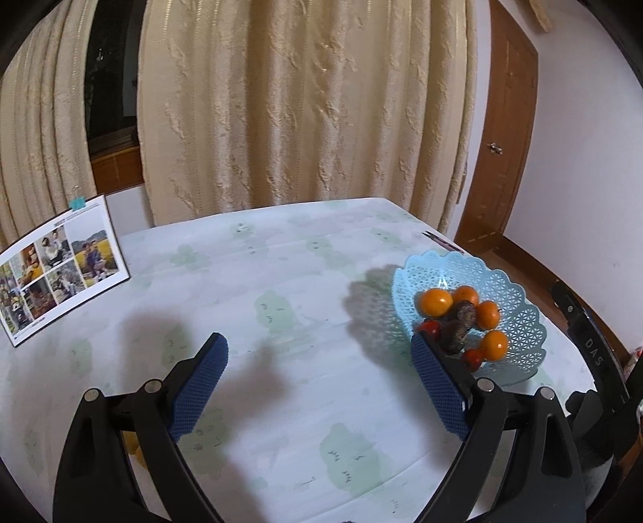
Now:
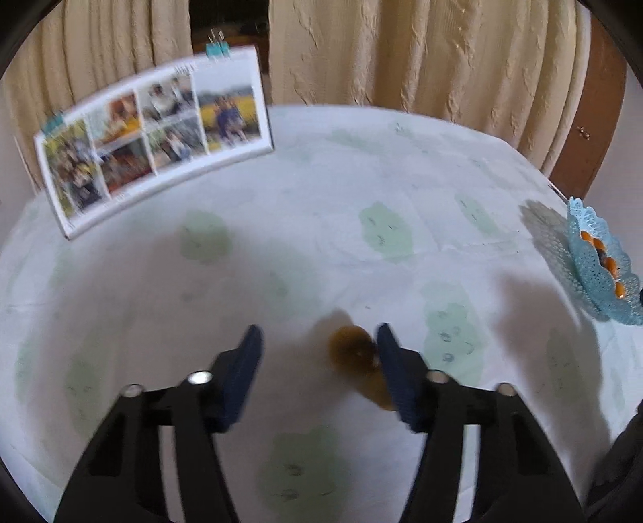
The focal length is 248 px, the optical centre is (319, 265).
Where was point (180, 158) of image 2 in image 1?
[69, 291]
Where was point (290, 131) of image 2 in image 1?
[147, 254]
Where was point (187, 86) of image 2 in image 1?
[63, 236]
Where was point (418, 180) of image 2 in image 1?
[227, 291]
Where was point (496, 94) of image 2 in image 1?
[377, 145]
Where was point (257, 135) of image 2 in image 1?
[116, 268]
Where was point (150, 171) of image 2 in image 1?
[53, 301]
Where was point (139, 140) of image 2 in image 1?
[43, 279]
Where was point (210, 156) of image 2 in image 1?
[88, 289]
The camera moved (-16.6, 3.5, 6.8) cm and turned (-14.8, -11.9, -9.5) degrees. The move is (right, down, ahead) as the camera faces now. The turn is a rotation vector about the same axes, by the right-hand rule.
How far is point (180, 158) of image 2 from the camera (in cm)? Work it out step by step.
Same point in image 1: (69, 291)
Lens distortion: too large to triangulate
Depth ≈ 22.8 cm
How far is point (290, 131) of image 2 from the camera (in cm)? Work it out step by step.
Same point in image 1: (147, 254)
Lens distortion: too large to triangulate
Depth ≈ 32.0 cm
